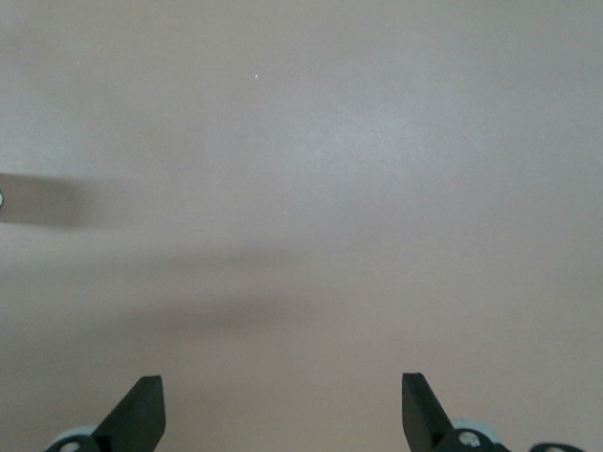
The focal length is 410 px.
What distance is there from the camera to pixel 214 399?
66.1cm

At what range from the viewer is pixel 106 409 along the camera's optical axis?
66.0 centimetres

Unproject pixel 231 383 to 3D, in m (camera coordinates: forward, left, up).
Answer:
(0.659, 0.114, -0.258)

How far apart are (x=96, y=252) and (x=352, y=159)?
1.384 ft

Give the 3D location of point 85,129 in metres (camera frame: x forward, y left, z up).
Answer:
(0.614, 0.324, 0.145)

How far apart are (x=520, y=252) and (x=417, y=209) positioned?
0.185 meters

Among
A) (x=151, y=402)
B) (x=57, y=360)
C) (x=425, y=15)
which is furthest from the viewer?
(x=57, y=360)

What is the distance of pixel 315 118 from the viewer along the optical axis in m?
0.617

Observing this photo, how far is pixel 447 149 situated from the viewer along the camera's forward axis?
623 mm

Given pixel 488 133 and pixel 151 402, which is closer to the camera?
pixel 151 402

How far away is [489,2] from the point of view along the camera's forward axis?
602 millimetres

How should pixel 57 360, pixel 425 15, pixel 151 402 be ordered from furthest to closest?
pixel 57 360, pixel 425 15, pixel 151 402

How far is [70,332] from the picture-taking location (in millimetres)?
646

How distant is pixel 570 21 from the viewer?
605 mm

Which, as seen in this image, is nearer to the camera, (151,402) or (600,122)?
(151,402)

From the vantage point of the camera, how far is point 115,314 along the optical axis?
2.113 feet

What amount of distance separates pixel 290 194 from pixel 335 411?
368 mm

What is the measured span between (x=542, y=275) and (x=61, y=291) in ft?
2.529

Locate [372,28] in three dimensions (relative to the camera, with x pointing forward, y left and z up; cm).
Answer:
(60.5, -10.6, 29.4)

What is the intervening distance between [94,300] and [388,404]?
1.661 feet

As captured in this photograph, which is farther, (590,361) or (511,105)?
(590,361)

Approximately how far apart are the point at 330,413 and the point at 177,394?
254 millimetres

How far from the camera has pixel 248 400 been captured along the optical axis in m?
0.662
